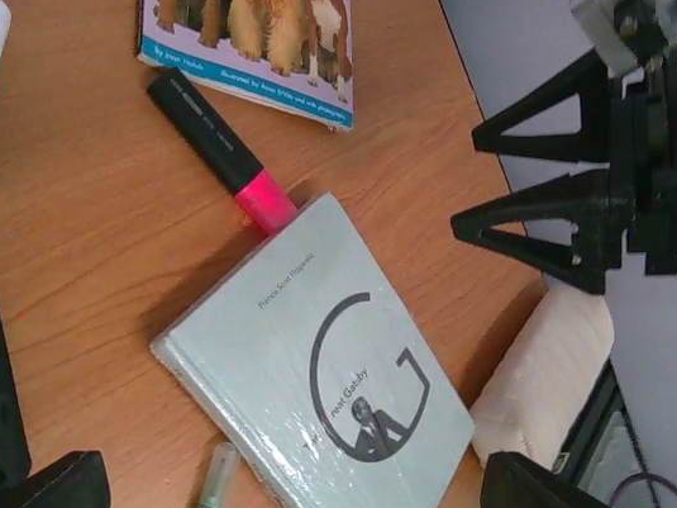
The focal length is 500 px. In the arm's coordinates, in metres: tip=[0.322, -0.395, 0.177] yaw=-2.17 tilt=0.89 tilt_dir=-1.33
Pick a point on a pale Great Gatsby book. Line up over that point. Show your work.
Pale Great Gatsby book: at (315, 390)
Spot straight below the gripper: (61, 432)
Offset right in the image ≈ 0.131 m
Offset up in the image ≈ 0.019 m
Image right, in the arm's axes = (cos(yaw), sin(yaw)) = (cos(-2.17), sin(-2.17)) = (-0.564, -0.826)
Image up, in the arm's axes = (-sin(yaw), cos(yaw)) = (0.826, -0.564)
Move = offset right × image right + offset up × image up = 0.131 × (-0.564, -0.826) + 0.019 × (0.826, -0.564) = (-0.058, -0.119) m
Target = tip + move = (0.322, -0.395) + (-0.058, -0.119) = (0.264, -0.514) m
Distance to move = √((-0.058)² + (-0.119)²) = 0.132 m
Lined up before the move (within 0.02 m)? 0.132 ≥ 0.02, so no
